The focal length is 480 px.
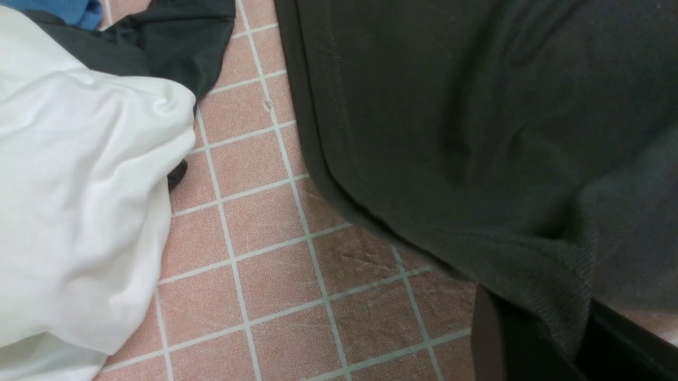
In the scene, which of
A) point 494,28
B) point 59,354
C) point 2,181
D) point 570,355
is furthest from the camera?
point 494,28

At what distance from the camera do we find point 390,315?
10.69 inches

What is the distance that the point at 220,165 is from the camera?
0.309 metres

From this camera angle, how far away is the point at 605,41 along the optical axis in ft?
0.967

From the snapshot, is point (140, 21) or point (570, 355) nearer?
point (570, 355)

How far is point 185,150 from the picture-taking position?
0.269 metres

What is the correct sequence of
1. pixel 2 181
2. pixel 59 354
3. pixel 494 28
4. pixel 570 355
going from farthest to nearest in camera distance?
pixel 494 28
pixel 59 354
pixel 2 181
pixel 570 355

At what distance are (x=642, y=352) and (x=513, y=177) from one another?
0.661ft

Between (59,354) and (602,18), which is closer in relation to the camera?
(59,354)

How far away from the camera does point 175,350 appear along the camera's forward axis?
10.73 inches

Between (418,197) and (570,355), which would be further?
(418,197)

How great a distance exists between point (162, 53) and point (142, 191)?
12.7 cm

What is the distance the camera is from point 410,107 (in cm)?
29.1

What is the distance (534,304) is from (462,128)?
7.99 inches

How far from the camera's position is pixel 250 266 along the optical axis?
286 mm

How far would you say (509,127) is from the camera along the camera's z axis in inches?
11.07

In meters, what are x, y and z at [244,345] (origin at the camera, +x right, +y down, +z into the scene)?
(-0.054, 0.085, 0.271)

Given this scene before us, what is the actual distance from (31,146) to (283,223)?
135mm

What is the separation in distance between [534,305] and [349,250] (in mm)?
196

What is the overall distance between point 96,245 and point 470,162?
200 mm

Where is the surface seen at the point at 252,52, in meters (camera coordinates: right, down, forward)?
(-0.061, -0.100, 0.335)

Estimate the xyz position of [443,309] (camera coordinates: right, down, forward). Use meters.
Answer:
(0.058, 0.064, 0.271)

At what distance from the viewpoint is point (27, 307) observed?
0.206 metres
